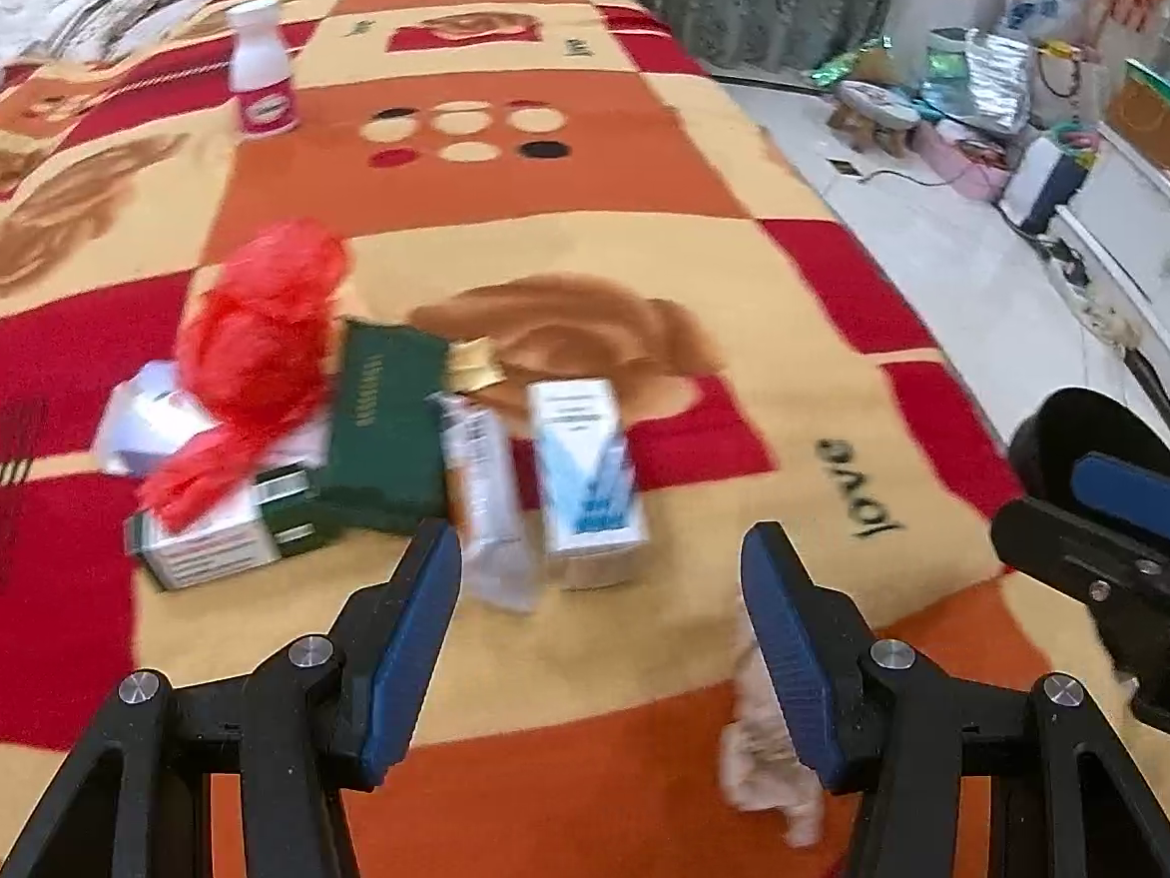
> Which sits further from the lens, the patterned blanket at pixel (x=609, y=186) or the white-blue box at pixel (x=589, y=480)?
the patterned blanket
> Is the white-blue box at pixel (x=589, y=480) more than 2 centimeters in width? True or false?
true
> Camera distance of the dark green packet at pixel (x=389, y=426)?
21 centimeters
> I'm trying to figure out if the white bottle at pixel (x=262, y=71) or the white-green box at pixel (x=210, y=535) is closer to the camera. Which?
the white-green box
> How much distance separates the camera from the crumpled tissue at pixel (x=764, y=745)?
15 centimeters
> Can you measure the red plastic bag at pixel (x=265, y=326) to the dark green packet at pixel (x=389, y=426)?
6 centimeters
